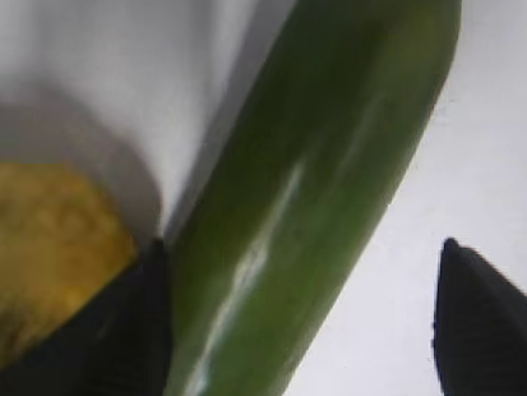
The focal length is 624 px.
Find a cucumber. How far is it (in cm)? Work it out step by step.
Location: (306, 198)
Endpoints: (213, 168), (365, 244)
Apparent span = √((365 - 213)² + (244 - 168)²) = 170 px
Real span ≈ 4.4 cm
Distance from the camera = focal length × real span / apparent span = 624 × 4.4 / 170 = 16.2 cm
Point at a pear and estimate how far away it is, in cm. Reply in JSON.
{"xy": [14, 248], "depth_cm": 13.8}
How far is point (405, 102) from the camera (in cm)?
14.8
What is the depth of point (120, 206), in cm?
18.9
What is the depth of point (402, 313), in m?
0.20
